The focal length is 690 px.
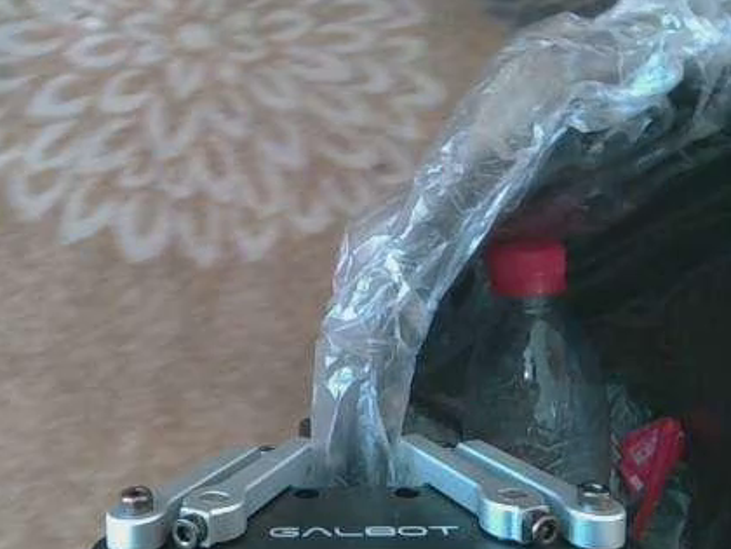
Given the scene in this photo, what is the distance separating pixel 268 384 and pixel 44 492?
16.1 centimetres

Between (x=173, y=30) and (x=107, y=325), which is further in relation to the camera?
(x=173, y=30)

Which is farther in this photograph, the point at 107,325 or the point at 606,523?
the point at 107,325

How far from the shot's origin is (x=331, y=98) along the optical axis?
60.3 cm

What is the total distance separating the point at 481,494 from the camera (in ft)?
0.447

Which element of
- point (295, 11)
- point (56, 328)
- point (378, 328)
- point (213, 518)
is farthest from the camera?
point (295, 11)

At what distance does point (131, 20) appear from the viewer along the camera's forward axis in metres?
0.578

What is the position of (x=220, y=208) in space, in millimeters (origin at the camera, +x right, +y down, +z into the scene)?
(-114, -52, 528)

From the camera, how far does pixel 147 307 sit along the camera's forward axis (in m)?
0.479

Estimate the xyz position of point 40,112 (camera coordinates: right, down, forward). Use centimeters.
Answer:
(-25.6, -12.8, 51.7)

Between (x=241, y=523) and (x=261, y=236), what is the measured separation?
40.8 centimetres

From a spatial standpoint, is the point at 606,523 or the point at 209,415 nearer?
the point at 606,523

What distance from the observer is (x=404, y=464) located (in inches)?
6.52

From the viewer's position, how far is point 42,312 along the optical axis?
0.456 meters

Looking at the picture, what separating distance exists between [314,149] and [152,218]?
0.492 feet

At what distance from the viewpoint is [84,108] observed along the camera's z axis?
1.737 feet

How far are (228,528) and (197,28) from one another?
21.65 inches

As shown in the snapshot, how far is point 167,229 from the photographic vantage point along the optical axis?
1.667 ft

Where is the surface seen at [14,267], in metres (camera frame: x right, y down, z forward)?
(-0.248, -0.005, 0.463)

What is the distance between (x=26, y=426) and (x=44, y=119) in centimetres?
24.0

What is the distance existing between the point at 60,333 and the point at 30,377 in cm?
3.5

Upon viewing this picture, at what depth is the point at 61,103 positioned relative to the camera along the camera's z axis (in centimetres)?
52.5

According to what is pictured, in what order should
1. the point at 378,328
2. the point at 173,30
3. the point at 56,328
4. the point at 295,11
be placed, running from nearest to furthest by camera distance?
the point at 378,328
the point at 56,328
the point at 173,30
the point at 295,11
